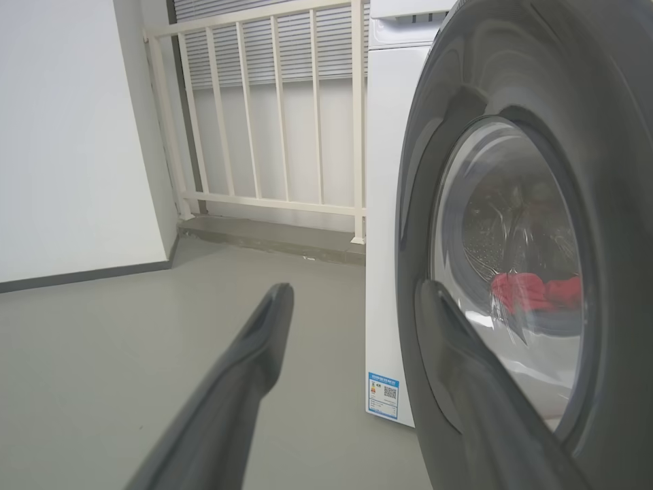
### Tell me the distance from the camera to the spot at pixel (138, 248). Use metres.
1.42m

### i need the depth for the pale railing at (260, 103)
Use metres.
1.29m

### Camera-wise, the spot at pixel (356, 86) or the spot at pixel (206, 211), which is closer?
the spot at pixel (356, 86)

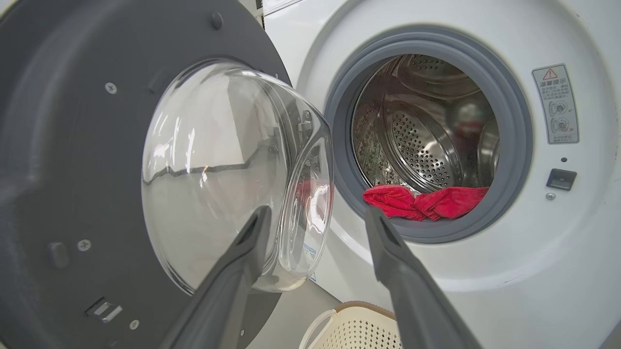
### Tell me the distance from the camera to the spot at pixel (384, 46). Use metres.
0.33m

### i need the depth for the door at (73, 145)
Use metres.
0.13m

### Camera-wise, the clothes at (422, 201) or the spot at pixel (228, 162), which is closer?
the spot at pixel (228, 162)

